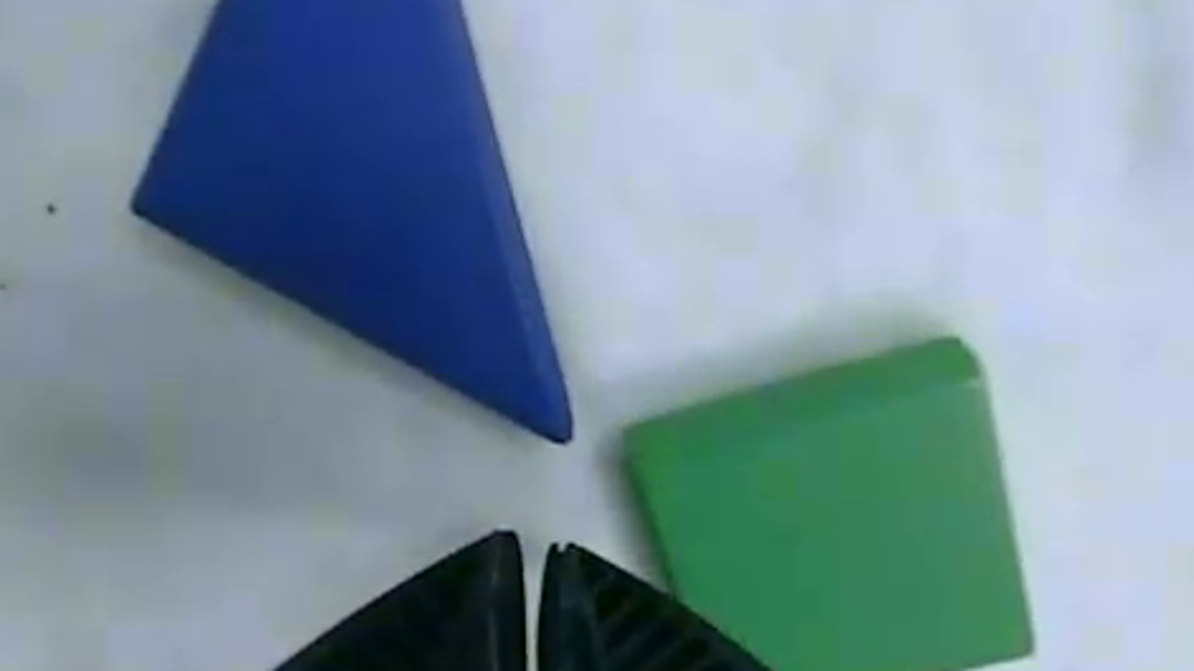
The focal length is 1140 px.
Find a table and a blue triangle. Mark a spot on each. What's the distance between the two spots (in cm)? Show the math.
Table: at (1063, 39), depth ≈ 10.3 cm
Blue triangle: at (354, 143), depth ≈ 10.2 cm
Difference in the image plane ≈ 6.4 cm
Depth difference = 10.3 - 10.2 = 0.1 cm
Total distance = √(difference in the image plane² + depth difference²) = √(6.4² + 0.1²) = 6.4 cm
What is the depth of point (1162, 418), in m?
0.117
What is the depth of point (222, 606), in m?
0.133
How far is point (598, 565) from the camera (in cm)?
12.0
